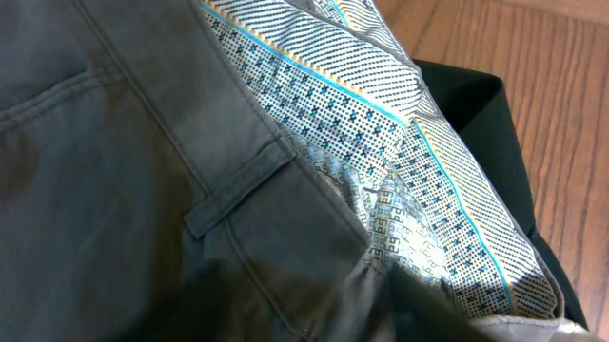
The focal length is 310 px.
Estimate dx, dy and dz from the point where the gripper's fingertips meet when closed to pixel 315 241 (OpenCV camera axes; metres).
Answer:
(0.005, -0.012, 0.005)

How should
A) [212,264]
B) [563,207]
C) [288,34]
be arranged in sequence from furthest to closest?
1. [563,207]
2. [288,34]
3. [212,264]

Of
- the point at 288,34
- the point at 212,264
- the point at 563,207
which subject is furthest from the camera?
the point at 563,207

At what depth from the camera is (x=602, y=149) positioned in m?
0.168

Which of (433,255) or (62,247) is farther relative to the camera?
(433,255)

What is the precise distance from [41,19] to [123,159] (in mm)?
61

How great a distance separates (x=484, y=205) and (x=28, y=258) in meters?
0.179

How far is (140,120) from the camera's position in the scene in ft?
0.354

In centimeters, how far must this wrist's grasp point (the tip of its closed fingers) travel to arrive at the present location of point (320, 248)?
1.2

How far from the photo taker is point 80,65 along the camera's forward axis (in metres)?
0.109

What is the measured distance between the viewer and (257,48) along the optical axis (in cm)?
12.5

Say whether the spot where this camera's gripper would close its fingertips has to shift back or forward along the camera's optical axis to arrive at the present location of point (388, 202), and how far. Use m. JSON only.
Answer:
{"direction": "forward", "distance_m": 0.028}

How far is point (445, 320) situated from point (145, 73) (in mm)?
117

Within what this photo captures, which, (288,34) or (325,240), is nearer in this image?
(325,240)

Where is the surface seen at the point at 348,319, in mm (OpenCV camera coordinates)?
(15, 49, 101)

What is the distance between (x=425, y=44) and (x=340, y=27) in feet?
0.297

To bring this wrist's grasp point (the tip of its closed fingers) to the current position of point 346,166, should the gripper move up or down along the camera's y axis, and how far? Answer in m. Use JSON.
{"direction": "up", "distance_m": 0.036}

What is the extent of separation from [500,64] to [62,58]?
0.700 feet

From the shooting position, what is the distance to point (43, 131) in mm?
106

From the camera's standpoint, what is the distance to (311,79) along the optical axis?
115 mm

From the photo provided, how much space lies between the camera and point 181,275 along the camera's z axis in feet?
0.332

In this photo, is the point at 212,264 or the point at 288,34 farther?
the point at 288,34

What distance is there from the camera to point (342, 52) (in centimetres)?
11.3

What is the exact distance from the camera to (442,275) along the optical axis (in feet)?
0.423

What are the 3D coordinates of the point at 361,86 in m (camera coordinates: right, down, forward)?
(0.021, -0.029, 0.110)

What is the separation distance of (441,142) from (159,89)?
123 mm

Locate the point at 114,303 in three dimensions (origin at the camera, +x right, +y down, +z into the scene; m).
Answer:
(-0.062, 0.044, 0.101)
